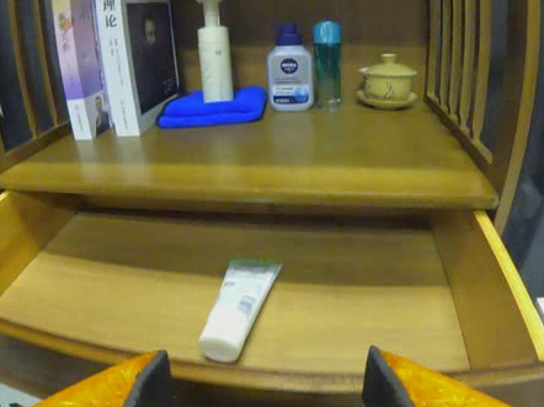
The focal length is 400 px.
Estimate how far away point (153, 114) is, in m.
0.527
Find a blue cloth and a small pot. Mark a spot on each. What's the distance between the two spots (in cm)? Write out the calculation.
Blue cloth: at (191, 113), depth ≈ 50.7 cm
Small pot: at (388, 76), depth ≈ 50.4 cm
Offset across the image ≈ 26.8 cm
Depth offset = 50.7 - 50.4 = 0.3 cm
Distance = √(offset across the image² + depth offset²) = √(26.8² + 0.3²) = 26.8 cm
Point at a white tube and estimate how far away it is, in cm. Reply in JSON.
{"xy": [250, 273], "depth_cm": 39.0}
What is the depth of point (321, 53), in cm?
50.6
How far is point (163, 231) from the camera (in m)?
0.487
